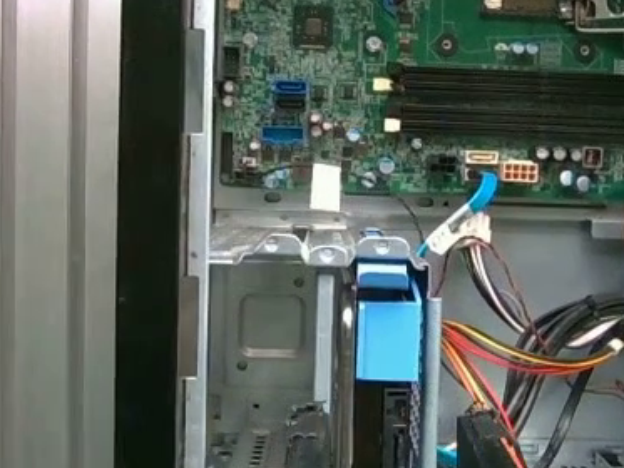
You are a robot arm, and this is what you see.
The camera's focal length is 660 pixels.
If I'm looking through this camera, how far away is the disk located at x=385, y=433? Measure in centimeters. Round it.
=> Around 23cm.
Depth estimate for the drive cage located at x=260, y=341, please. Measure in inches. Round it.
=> Around 15in.
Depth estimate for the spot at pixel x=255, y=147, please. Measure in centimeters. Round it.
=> Around 34cm.
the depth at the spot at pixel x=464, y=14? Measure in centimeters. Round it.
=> Around 34cm.
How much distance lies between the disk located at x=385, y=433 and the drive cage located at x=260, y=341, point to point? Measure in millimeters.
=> Around 162mm.
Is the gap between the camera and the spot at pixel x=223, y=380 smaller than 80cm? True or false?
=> True.
